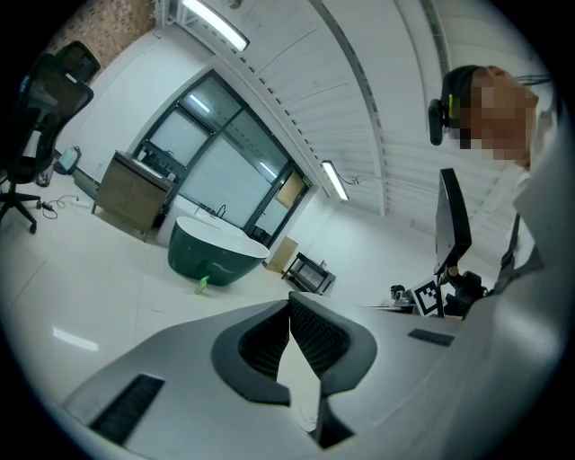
1. Which one is farther, camera-wise: the spot at <389, 271> or the tub?
spot at <389, 271>
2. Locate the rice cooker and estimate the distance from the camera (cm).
not in view
